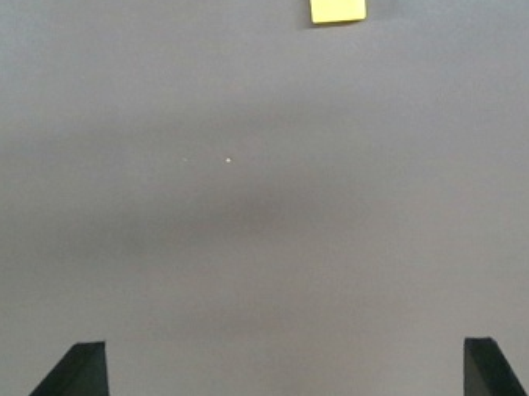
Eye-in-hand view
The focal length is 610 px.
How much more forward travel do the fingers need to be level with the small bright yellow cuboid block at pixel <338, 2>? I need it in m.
0.409 meters from the fingertips.
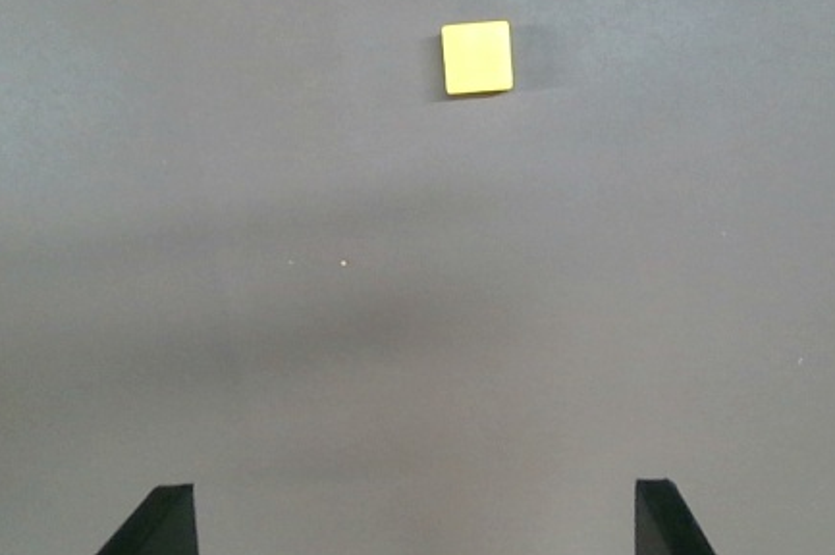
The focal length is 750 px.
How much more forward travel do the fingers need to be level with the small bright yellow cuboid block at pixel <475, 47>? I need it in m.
0.407 meters from the fingertips.
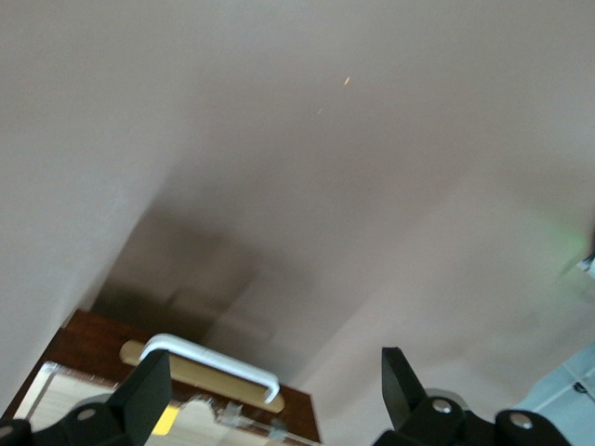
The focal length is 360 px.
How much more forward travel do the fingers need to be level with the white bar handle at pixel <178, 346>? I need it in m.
0.208 meters from the fingertips.
